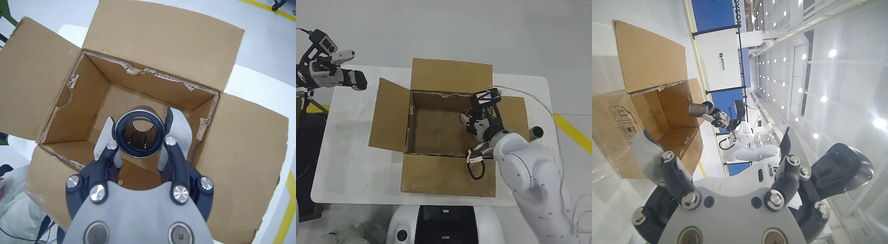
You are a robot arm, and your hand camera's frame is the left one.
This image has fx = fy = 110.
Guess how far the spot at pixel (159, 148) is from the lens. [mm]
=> 99 mm
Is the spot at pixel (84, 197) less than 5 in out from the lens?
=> Yes
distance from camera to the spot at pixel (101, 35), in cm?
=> 23 cm
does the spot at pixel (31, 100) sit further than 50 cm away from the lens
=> No
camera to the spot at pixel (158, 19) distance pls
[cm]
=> 21 cm
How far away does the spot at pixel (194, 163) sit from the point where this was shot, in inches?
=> 7 in
